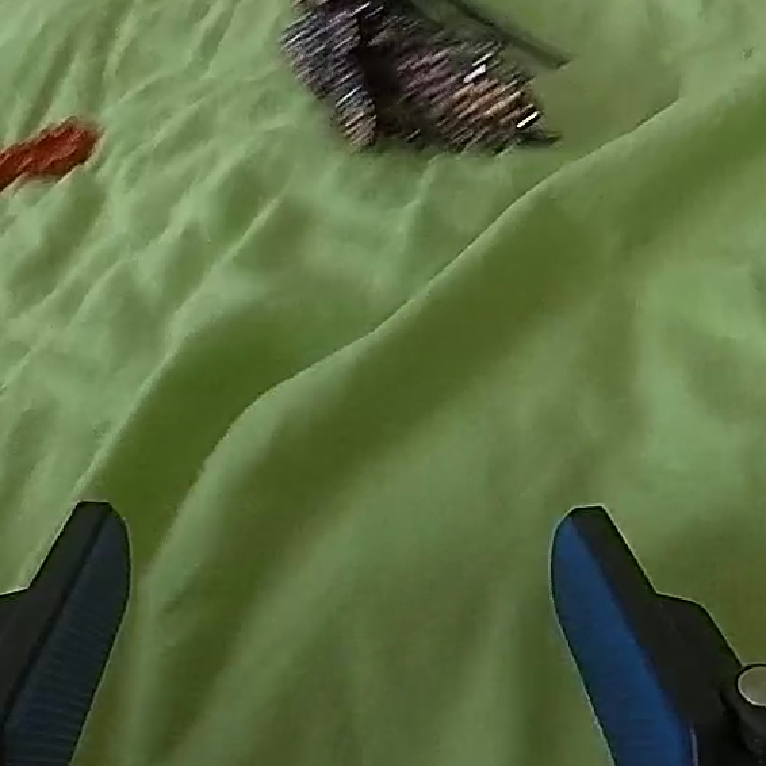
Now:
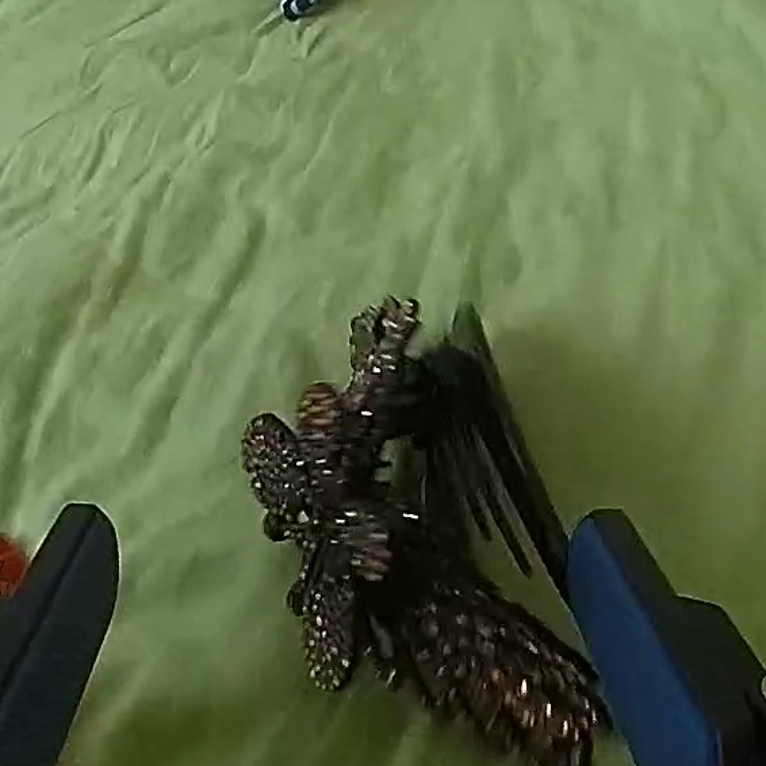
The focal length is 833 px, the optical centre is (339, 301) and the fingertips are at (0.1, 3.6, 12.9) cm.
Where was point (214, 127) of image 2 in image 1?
out of view
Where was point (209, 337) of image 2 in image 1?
[240, 1]
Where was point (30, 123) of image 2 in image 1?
out of view
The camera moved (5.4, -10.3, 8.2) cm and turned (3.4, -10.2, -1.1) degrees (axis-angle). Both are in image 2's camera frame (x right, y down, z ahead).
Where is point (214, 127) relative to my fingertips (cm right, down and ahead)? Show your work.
Same point in image 1: out of view, so can't triangulate
Depth ≈ 28.2 cm
Right of the camera = (x - centre x) · depth / focal length = (214 - 339) · 28.2 / 833 = -4.2 cm
Down from the camera = (y - centre y) · depth / focal length = (127 - 301) · 28.2 / 833 = -5.9 cm
From the fingertips = (right, down, depth) - fingertips = (-4.2, -5.9, 28.2) - (0.1, 3.6, 12.9) = (-4.3, -9.5, 15.3) cm
If I closed now, would that point be between the fingertips? no
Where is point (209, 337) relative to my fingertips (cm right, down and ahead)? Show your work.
Same point in image 1: (240, 1)
Lens distortion: too large to triangulate
Depth ≈ 21.6 cm
Right of the camera = (x - centre x) · depth / focal length = (209 - 339) · 21.6 / 833 = -3.4 cm
Down from the camera = (y - centre y) · depth / focal length = (337 - 301) · 21.6 / 833 = 0.9 cm
From the fingertips = (right, down, depth) - fingertips = (-3.4, 0.9, 21.6) - (0.1, 3.6, 12.9) = (-3.5, -2.7, 8.7) cm
If I closed now, would that point be between the fingertips? no
